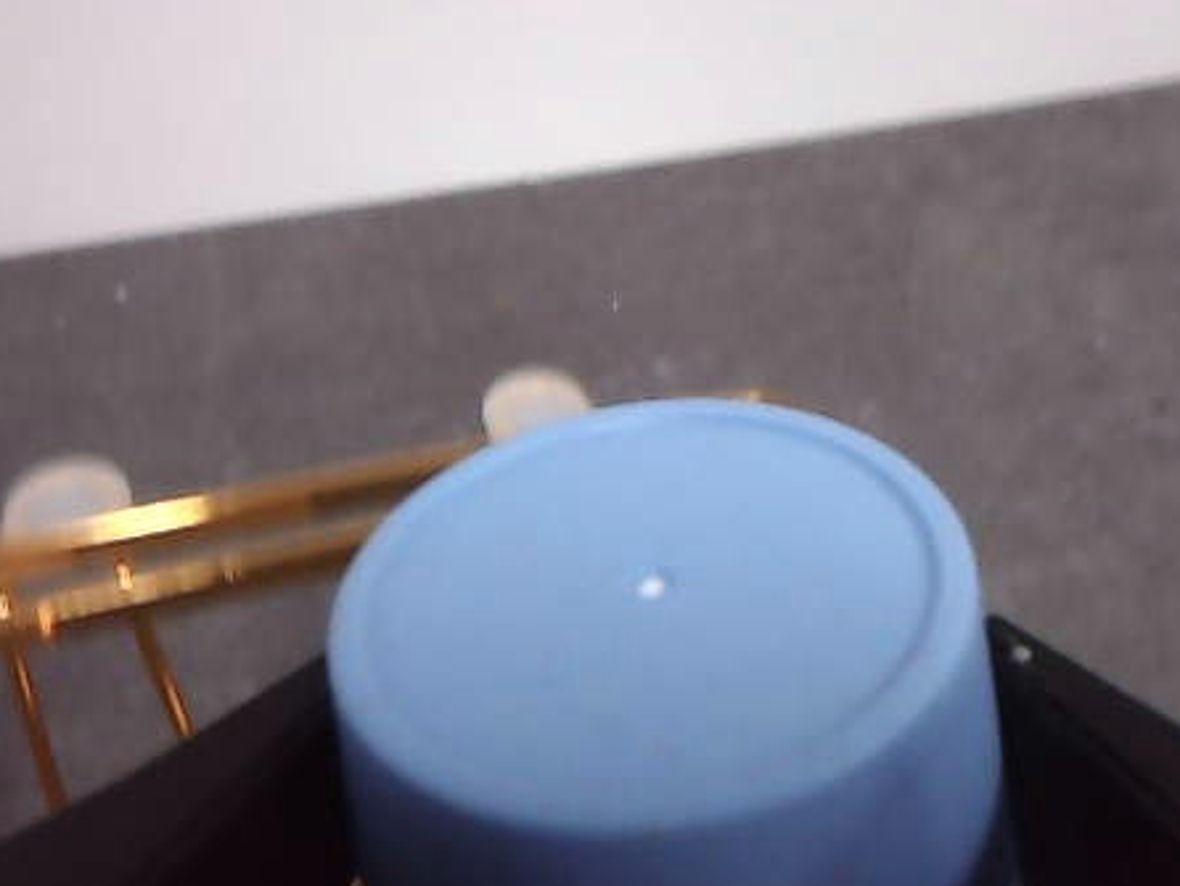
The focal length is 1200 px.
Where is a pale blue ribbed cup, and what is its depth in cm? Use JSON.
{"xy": [660, 657], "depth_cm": 9.5}
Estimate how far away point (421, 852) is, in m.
0.092
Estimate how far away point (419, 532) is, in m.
0.109
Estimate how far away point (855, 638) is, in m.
0.095
